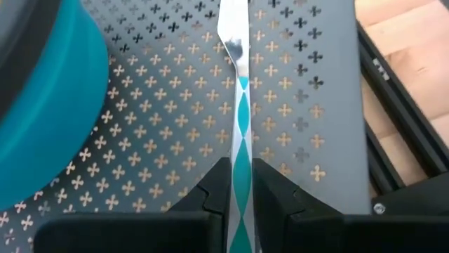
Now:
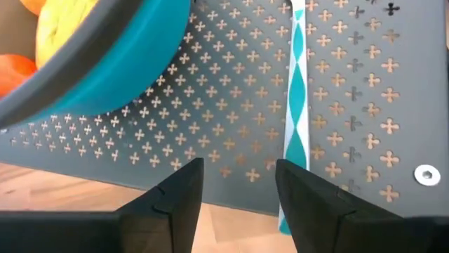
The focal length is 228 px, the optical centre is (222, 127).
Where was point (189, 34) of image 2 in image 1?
[115, 89]
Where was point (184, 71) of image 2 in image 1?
[106, 132]
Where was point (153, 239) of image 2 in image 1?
on the gripper
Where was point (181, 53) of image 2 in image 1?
[104, 111]
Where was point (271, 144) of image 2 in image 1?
hidden
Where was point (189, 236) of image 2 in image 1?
on the gripper
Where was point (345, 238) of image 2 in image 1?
on the gripper
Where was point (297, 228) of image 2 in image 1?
on the gripper
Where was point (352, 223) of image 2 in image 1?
on the gripper
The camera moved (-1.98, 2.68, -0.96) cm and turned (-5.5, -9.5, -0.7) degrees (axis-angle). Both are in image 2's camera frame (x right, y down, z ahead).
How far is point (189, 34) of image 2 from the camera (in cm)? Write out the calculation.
In image 1: (115, 89)
Lens distortion: small
With the camera's turn undone = (115, 89) rotated by (5.5, 9.5, 0.7) degrees = (157, 68)
Shift in y = 68 − 34 = 34 px
Pixels from centre = 68 − 127 = -59 px
Depth = (focal length × move down − pixels from centre × move ahead) / shift = (228 × 2.68 − (-59) × (-0.96)) / 34 = (611.04 − 56.64) / 34 = 554.4 / 34 = 16.3 cm
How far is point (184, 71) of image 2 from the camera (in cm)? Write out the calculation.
In image 1: (106, 132)
Lens distortion: small
With the camera's turn undone = (106, 132) rotated by (5.5, 9.5, 0.7) degrees = (150, 109)
Shift in y = 109 − 71 = 38 px
Pixels from centre = 109 − 127 = -18 px
Depth = (focal length × move down − pixels from centre × move ahead) / shift = (228 × 2.68 − (-18) × (-0.96)) / 38 = (611.04 − 17.28) / 38 = 593.76 / 38 = 15.6 cm
